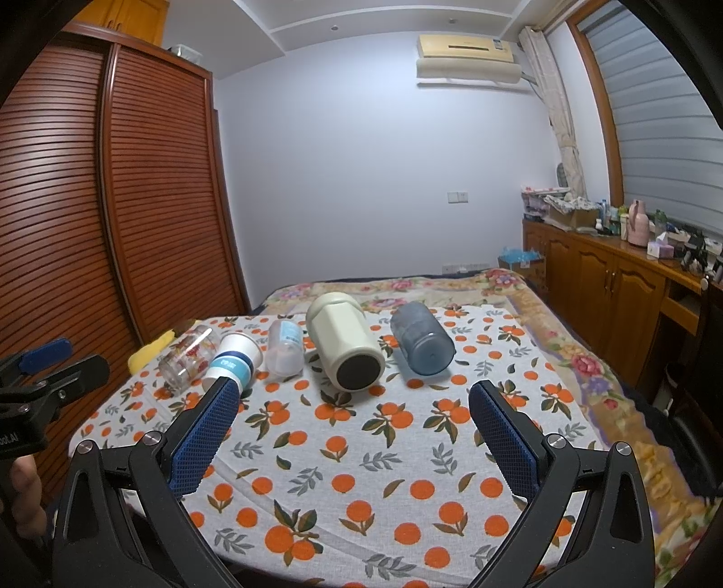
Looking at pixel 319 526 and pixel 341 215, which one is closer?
pixel 319 526

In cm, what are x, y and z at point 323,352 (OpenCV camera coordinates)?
(-3.6, 6.3, 32.7)

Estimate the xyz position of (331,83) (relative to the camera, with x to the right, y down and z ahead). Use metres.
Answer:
(-0.186, -1.795, 1.803)

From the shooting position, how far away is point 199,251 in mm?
1129

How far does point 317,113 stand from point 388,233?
119.5 cm

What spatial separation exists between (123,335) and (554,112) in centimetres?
288.5

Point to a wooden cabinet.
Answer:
(616,281)

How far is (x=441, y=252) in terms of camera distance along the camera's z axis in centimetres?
223.2

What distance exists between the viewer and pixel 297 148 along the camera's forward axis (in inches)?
80.35

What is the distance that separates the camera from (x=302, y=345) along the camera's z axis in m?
0.382

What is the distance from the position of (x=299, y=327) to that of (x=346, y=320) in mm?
107

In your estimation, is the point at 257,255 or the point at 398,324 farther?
the point at 257,255

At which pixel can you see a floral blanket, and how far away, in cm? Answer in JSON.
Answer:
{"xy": [407, 290], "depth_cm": 140.8}

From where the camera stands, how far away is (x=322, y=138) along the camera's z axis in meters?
1.995

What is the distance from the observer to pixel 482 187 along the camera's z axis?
1.986 metres

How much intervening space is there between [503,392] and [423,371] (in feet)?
0.345

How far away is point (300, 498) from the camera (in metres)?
0.193

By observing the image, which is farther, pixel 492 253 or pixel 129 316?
pixel 492 253

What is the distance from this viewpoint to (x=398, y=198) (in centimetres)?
211.7
